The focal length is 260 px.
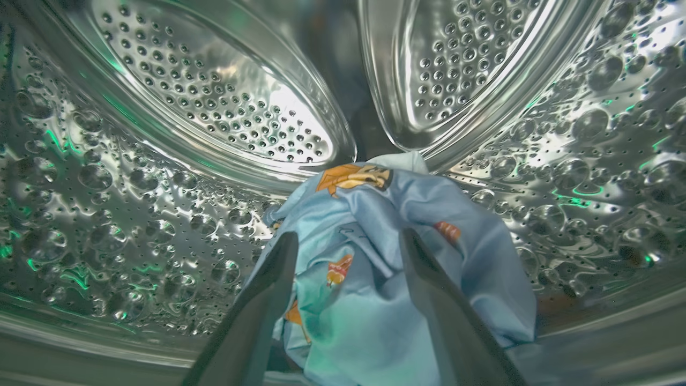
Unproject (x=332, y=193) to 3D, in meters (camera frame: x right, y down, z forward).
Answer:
(-0.004, 0.002, 0.138)

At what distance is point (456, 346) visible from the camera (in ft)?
0.20

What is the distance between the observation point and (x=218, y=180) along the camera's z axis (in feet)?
1.04

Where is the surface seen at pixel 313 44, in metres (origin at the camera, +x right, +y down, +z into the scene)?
(-0.025, -0.131, 0.235)

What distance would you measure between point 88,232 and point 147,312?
0.276 ft

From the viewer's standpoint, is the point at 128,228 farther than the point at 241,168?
No

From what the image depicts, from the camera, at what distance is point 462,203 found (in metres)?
0.12

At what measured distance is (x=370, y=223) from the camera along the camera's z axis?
0.12 metres

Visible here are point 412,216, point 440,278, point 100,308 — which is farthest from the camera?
point 100,308

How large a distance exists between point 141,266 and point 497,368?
27.2 centimetres

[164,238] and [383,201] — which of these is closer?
[383,201]

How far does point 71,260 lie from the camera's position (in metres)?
0.20

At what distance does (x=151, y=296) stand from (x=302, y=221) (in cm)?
17.5

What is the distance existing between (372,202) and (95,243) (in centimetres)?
24.0

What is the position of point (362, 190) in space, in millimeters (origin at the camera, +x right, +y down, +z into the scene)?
(11, 0, 128)

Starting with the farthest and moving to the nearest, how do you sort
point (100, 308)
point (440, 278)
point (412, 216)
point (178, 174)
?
point (178, 174) → point (100, 308) → point (412, 216) → point (440, 278)

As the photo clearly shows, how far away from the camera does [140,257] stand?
23.0 cm

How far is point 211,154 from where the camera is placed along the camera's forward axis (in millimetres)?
317

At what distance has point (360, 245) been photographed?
0.11 metres

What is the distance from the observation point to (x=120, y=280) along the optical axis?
0.695 feet

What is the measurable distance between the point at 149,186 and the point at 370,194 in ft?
0.83

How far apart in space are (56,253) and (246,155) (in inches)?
7.57

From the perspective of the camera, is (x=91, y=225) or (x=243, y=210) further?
(x=243, y=210)
